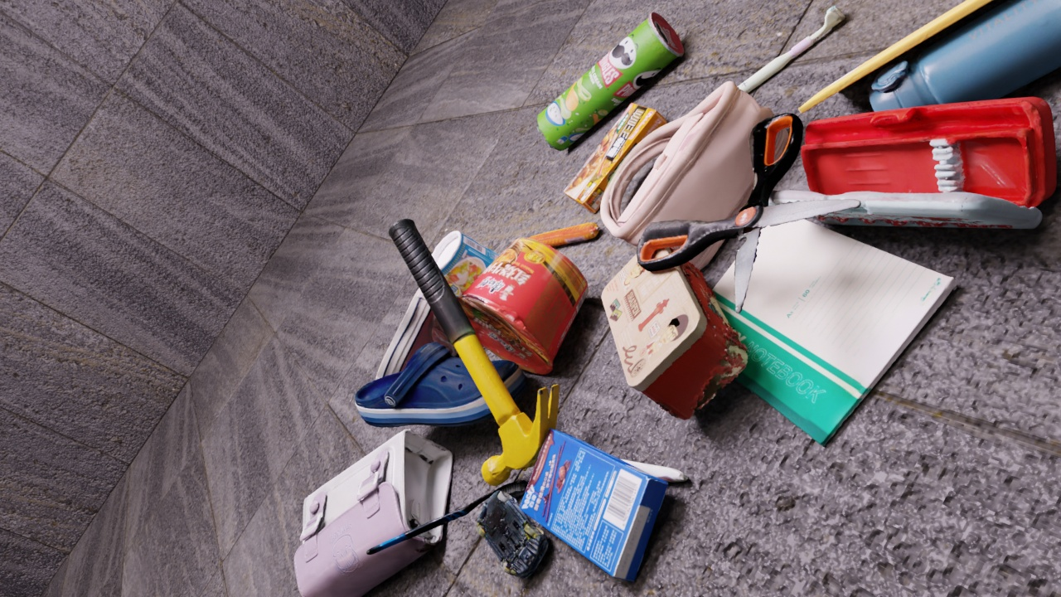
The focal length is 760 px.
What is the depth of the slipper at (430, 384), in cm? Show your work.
Opposite edges: (362, 386), (525, 384)
True span across the view: about 19.6 cm
Apparent span = sqrt((525 - 362)^2 + (386 - 384)^2) = 163 px
Distance = focal length * true span / apparent span = 760 * 19.6 / 163 = 91.4 cm
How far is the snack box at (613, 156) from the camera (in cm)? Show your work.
Opposite edges: (651, 108), (577, 203)
True span across the view: about 16.1 cm
Apparent span = sqrt((651 - 577)^2 + (203 - 108)^2) = 120 px
Distance = focal length * true span / apparent span = 760 * 16.1 / 120 = 102.0 cm
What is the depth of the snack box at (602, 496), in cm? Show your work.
Opposite edges: (531, 474), (650, 533)
True span across the view: about 11.8 cm
Apparent span = sqrt((650 - 531)^2 + (533 - 474)^2) = 133 px
Distance = focal length * true span / apparent span = 760 * 11.8 / 133 = 67.4 cm
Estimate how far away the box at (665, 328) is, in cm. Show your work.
Opposite edges: (628, 261), (712, 399)
True span across the view: about 14.5 cm
Apparent span = sqrt((712 - 628)^2 + (399 - 261)^2) = 162 px
Distance = focal length * true span / apparent span = 760 * 14.5 / 162 = 68.0 cm
